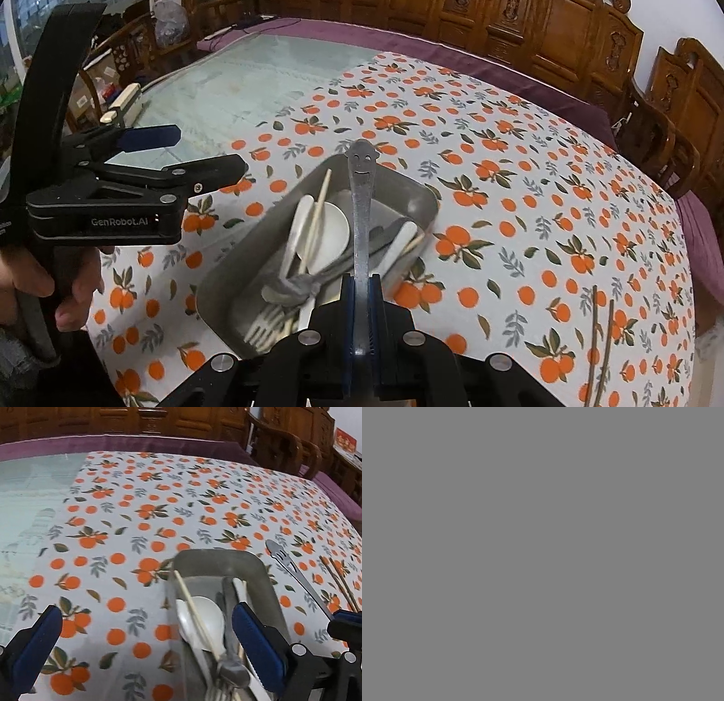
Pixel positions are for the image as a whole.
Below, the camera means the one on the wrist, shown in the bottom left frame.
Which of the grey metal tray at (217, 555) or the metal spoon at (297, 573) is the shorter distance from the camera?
It looks like the grey metal tray is nearer.
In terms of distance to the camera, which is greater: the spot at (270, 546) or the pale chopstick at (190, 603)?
I'd go with the spot at (270, 546).
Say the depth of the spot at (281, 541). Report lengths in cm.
It's roughly 39.3 cm from the lens.
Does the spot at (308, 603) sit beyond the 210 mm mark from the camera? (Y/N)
Y
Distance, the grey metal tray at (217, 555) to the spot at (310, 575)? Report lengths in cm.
21.5 cm
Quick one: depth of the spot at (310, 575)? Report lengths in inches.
13.6 in.
